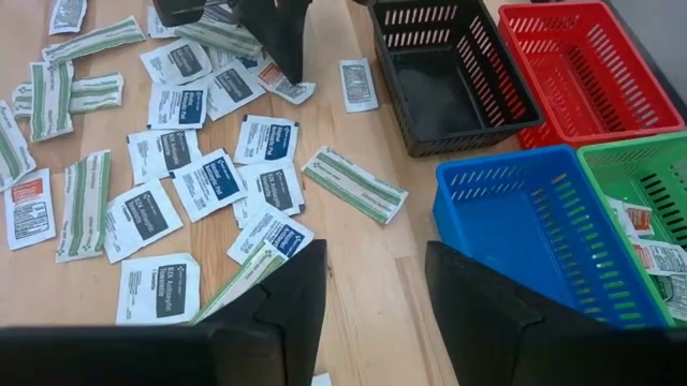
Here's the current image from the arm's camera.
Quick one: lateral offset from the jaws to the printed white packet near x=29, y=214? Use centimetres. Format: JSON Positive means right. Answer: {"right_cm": -25.3}
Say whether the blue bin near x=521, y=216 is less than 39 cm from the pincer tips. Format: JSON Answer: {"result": true}
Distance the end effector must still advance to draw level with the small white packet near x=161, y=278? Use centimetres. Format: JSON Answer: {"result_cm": 12.1}
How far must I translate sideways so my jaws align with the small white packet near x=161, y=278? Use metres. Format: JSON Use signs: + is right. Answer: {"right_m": -0.144}
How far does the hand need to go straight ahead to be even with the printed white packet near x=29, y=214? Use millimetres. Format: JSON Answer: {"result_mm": 148}
